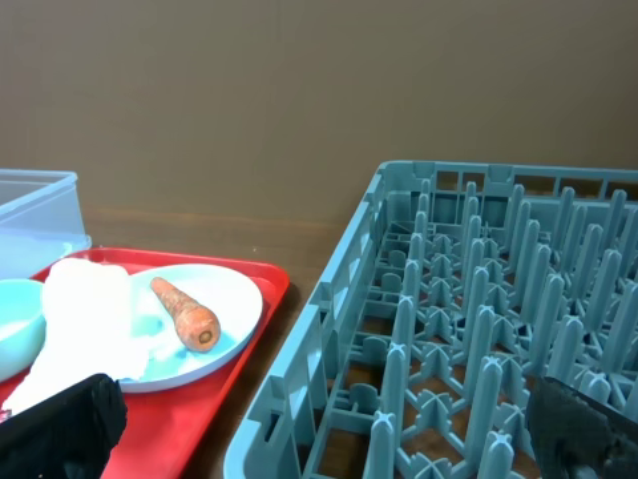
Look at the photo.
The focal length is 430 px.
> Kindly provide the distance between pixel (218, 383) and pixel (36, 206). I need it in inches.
13
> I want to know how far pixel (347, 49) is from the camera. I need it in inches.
21
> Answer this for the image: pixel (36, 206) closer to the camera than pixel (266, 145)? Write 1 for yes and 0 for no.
1
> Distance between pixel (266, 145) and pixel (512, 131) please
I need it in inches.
13
